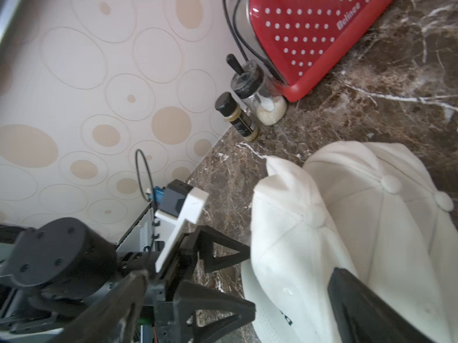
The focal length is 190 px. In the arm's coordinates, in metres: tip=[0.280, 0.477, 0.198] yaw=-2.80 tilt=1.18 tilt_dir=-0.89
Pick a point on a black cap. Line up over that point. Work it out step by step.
Black cap: at (225, 104)
Where the gripper would land: (289, 288)
Error right in the picture ≈ -0.101 m
Error up in the picture ≈ 0.289 m
Picture right, in the arm's axes = (cos(yaw), sin(yaw)) = (cos(-2.80), sin(-2.80)) = (-0.942, -0.335)
Picture up, in the arm's axes = (-sin(yaw), cos(yaw)) = (0.335, -0.942)
Move = error right × picture right + error up × picture up = -0.101 × (-0.942, -0.335) + 0.289 × (0.335, -0.942) = (0.192, -0.238) m
New position = tip + move = (0.280, 0.477) + (0.192, -0.238) = (0.472, 0.239) m
Distance to move = √(0.192² + (-0.238)²) = 0.306 m
Lined up before the move (within 0.02 m)? 0.306 ≥ 0.02, so no
